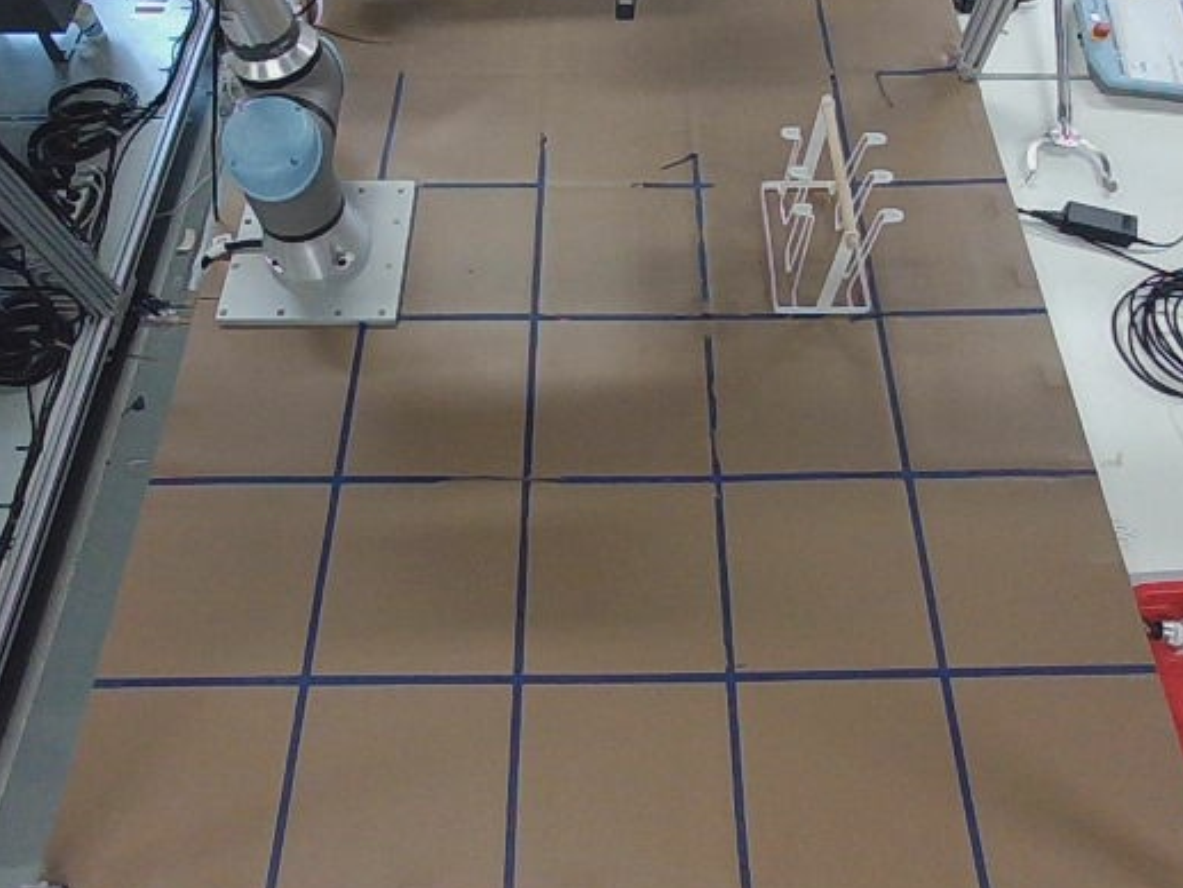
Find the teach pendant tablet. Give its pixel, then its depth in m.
(1142, 42), 1.517 m
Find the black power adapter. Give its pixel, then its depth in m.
(1088, 216), 1.327 m
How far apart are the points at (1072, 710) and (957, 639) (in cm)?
13.3
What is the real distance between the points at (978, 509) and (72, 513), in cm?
185.6
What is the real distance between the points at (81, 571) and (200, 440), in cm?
102.8
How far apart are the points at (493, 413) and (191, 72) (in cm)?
185.6
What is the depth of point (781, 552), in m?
1.012
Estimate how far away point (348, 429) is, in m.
1.096
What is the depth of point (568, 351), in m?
1.151
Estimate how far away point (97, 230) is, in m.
2.057
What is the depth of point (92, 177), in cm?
213.5
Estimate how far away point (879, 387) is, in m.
1.120
